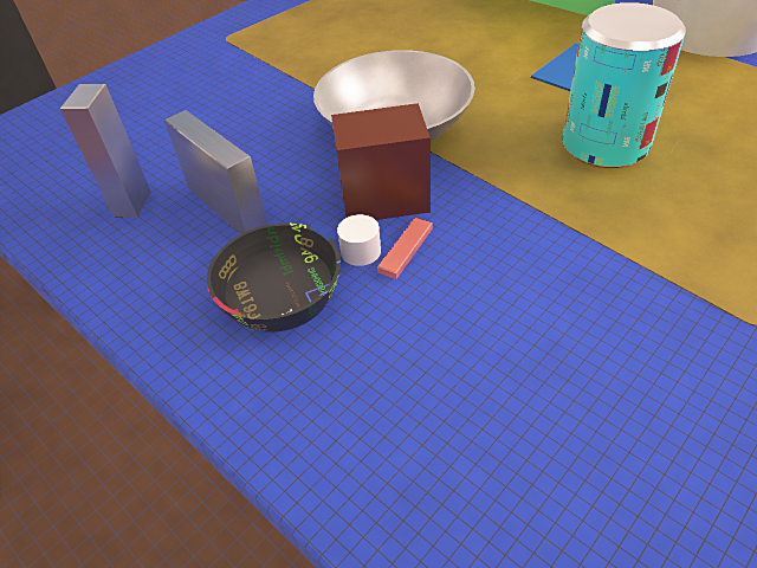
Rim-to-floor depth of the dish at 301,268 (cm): 2
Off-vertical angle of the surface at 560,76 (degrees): 90
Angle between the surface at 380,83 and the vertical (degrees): 42
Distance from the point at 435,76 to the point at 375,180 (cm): 18
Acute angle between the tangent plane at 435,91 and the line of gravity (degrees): 44
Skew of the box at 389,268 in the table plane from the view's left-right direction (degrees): 61
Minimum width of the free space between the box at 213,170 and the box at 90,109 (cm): 3
